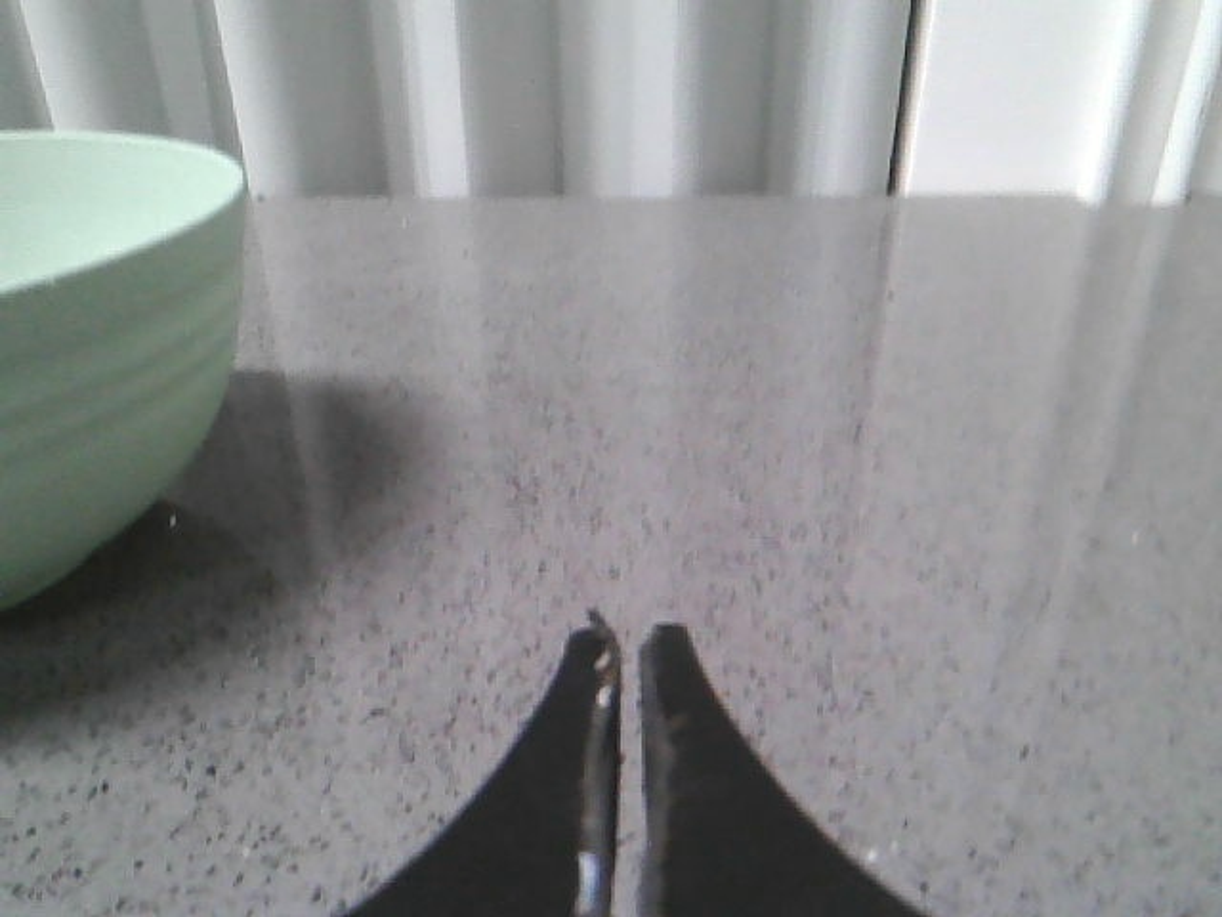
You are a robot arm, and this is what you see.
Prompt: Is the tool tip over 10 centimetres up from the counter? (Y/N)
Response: N

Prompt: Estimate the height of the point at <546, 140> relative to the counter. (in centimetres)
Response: Its height is 2.8 centimetres.

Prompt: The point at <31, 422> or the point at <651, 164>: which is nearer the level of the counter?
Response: It's the point at <651, 164>.

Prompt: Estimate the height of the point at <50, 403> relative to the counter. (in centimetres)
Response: It's 7.2 centimetres up.

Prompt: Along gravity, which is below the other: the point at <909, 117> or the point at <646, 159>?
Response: The point at <646, 159> is lower.

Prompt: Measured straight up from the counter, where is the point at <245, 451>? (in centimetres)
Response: Its height is 0.0 centimetres.

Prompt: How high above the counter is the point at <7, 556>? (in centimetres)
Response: It's 3.6 centimetres up.

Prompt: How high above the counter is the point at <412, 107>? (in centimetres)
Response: Its height is 5.2 centimetres.

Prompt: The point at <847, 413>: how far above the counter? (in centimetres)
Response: Its height is 0.0 centimetres.

